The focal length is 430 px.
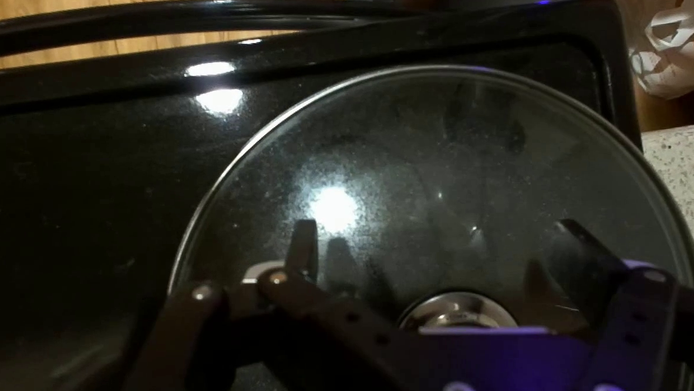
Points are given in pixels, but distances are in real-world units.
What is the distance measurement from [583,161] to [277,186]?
0.157m

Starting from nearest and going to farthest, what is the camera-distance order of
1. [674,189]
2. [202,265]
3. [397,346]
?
[397,346]
[202,265]
[674,189]

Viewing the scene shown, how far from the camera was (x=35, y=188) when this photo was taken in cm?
27.5

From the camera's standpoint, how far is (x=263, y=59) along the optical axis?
27.5cm

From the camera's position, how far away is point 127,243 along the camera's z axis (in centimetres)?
27.7

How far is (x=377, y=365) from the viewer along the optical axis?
0.078 metres

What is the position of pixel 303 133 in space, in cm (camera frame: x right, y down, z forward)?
(-2.2, -3.1, 21.4)

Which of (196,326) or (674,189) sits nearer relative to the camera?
(196,326)

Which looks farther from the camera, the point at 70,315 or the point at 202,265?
the point at 70,315

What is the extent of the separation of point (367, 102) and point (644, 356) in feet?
0.529

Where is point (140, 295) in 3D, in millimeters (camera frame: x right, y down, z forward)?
(-132, 64, 277)

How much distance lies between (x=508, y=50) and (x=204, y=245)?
0.226 m

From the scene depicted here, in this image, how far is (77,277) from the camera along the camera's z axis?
27.6 cm

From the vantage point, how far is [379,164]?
22.5 cm

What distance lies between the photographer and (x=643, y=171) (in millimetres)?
210

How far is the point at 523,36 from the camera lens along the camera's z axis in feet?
0.922

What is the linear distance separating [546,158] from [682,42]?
42.91 inches

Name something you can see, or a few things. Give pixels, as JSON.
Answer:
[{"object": "glass lid", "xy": [400, 150]}]
